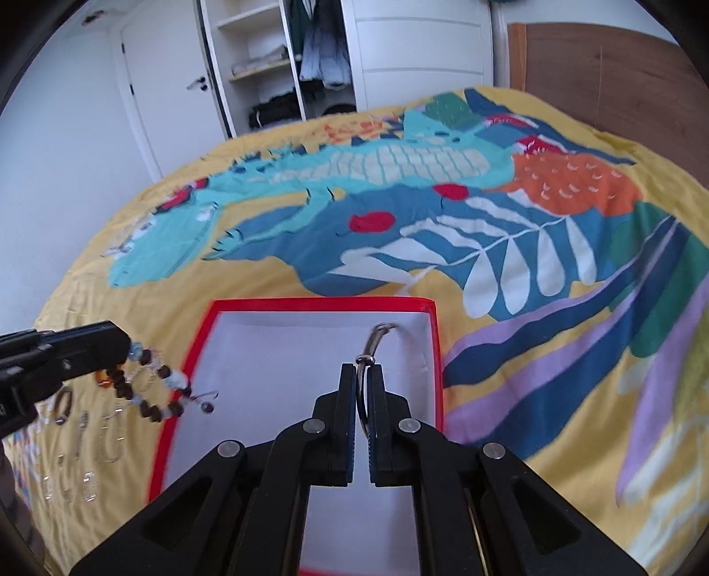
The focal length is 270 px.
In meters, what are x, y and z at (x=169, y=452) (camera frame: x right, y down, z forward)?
(-0.158, 0.123, 0.159)

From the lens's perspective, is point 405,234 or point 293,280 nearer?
point 293,280

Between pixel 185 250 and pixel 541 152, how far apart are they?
68.5 centimetres

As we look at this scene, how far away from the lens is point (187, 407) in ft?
0.652

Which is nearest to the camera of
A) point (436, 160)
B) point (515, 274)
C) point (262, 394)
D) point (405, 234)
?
point (262, 394)

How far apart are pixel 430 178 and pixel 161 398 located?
490 millimetres

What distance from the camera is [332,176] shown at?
1.533ft

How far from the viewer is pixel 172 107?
4.079 feet

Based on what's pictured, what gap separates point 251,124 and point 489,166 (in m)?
1.451

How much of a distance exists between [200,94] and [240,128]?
23.40 inches

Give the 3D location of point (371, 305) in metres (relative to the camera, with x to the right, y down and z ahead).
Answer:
(0.009, 0.003, 0.222)

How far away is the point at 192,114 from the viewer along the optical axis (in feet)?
4.296

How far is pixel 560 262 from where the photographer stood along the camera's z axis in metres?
0.247

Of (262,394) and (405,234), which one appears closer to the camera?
(262,394)

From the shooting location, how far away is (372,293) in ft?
0.842

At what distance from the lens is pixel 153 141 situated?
4.772ft

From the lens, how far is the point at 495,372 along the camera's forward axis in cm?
19.2
